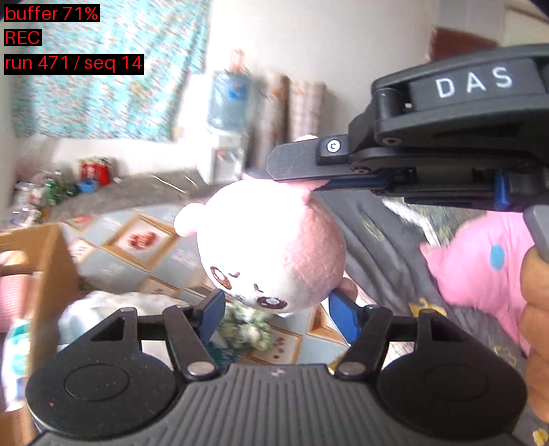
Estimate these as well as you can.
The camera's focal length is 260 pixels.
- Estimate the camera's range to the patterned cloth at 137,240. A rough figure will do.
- roughly 46 centimetres
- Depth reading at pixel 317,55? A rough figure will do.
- roughly 161 centimetres
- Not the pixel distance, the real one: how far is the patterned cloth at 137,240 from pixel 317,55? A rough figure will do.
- roughly 189 centimetres
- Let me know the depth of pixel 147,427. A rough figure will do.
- roughly 4 centimetres
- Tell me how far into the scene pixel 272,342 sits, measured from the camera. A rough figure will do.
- roughly 35 centimetres
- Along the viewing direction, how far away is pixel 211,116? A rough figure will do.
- roughly 148 centimetres
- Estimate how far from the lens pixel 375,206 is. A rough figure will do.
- roughly 65 centimetres
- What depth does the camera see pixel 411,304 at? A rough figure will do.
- roughly 39 centimetres
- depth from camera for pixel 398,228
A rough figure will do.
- roughly 59 centimetres
